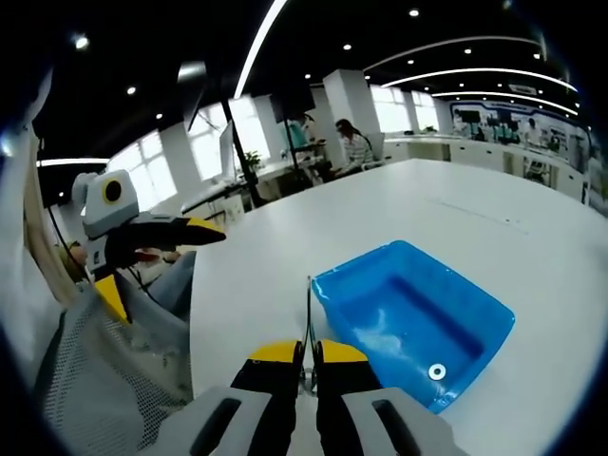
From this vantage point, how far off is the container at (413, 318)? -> 0.18 meters
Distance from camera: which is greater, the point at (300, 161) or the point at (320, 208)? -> the point at (300, 161)
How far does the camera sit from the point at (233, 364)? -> 0.18 meters
